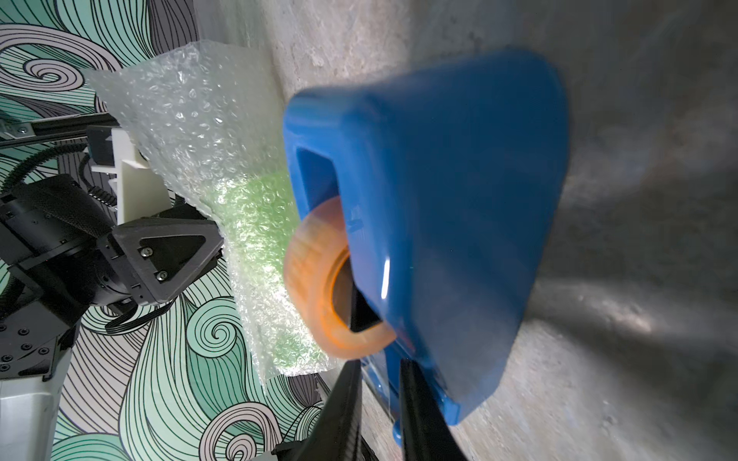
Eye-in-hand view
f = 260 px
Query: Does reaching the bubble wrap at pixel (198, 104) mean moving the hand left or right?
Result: That's left.
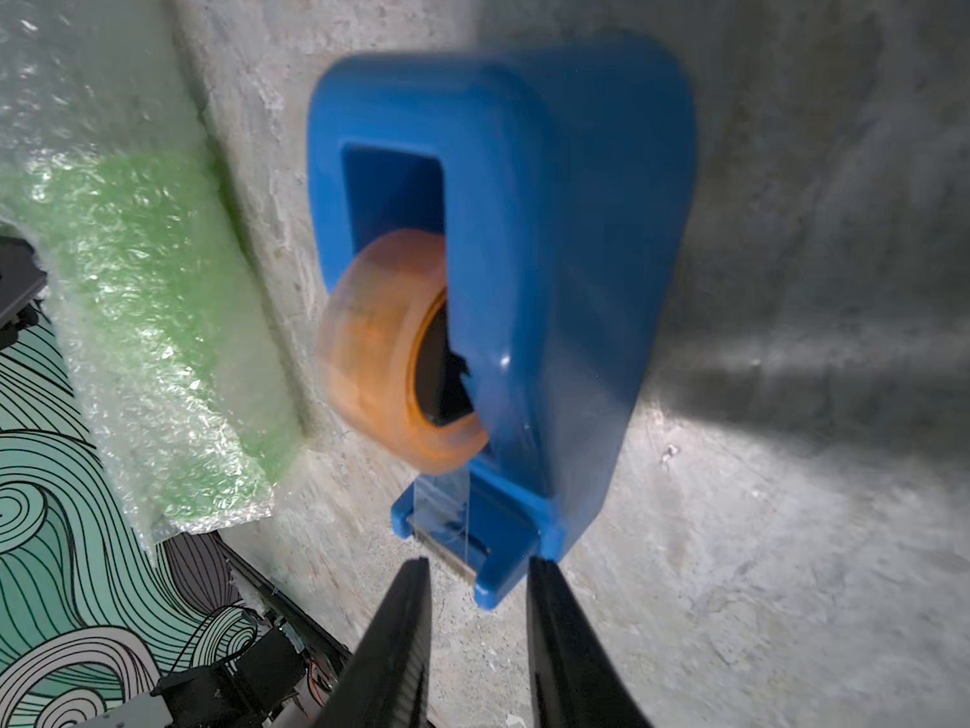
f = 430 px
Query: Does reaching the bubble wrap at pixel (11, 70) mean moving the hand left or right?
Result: That's left.
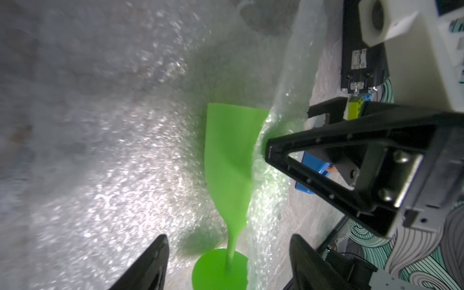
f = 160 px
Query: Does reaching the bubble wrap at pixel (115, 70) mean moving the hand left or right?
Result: That's left.
